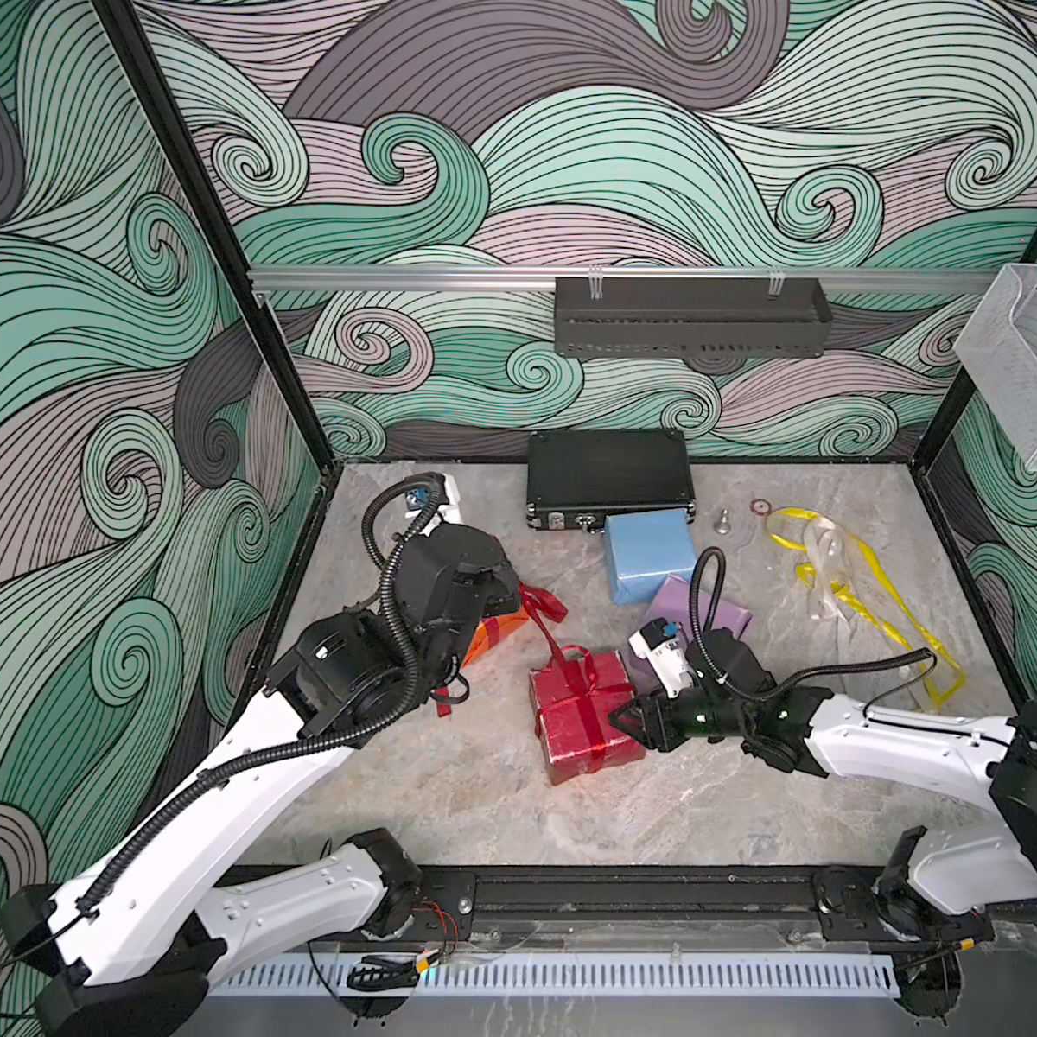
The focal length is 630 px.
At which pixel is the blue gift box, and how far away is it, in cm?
(649, 549), 100.9 cm
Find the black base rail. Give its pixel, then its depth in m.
(485, 892), 0.778 m
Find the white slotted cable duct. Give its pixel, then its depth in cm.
(777, 974), 70.8 cm
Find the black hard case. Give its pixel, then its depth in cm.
(581, 478), 114.3 cm
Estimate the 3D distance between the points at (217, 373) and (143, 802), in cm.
58.7
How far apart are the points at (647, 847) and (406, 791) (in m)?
0.326
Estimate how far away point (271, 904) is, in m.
0.524
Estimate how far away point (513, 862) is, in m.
0.787
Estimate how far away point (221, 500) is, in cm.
94.8
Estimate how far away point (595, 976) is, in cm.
70.8
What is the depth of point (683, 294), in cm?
97.5
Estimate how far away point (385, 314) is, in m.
1.044
